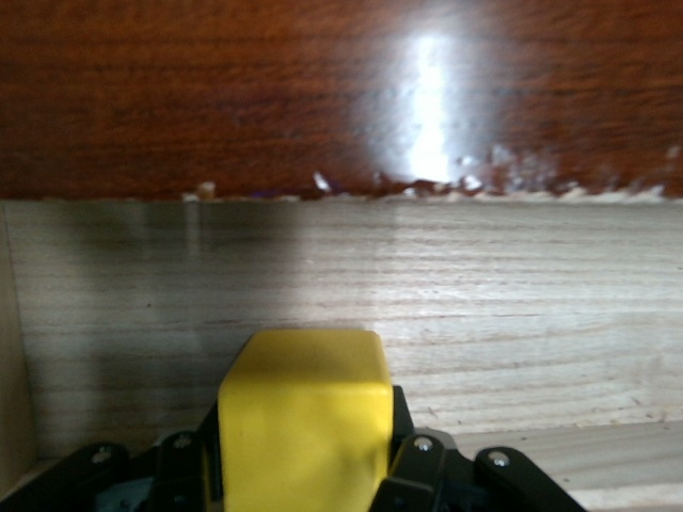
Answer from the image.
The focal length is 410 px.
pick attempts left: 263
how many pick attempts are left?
there are 263 pick attempts left.

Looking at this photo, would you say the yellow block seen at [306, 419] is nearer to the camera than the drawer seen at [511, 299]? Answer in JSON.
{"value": true}

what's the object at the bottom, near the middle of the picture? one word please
block

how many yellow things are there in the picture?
just one

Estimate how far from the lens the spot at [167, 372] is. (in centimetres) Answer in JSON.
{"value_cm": 16.8}

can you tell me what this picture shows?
a black gripper is holding a yellow block in front of pale wood, with a glossy reddish-brown wooden surface with a chipped edge across the top.

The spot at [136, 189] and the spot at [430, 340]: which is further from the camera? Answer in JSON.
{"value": "spot at [430, 340]"}

